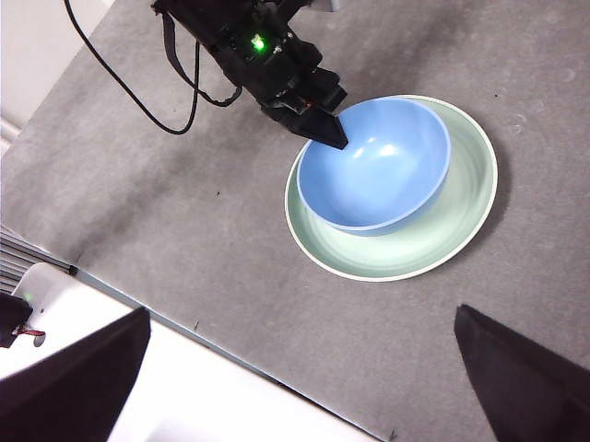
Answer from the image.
How far is the bowl at pixel 367,189 from the end effector fingertips in mm?
The gap is 304 millimetres.
how far sideways is the green plate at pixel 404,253 from the tool tip
Report lengths in mm.
Roughly 92 millimetres right.
how far away is the green plate from the camera in this shot
Report lengths in mm.
Roughly 378 millimetres from the viewpoint.
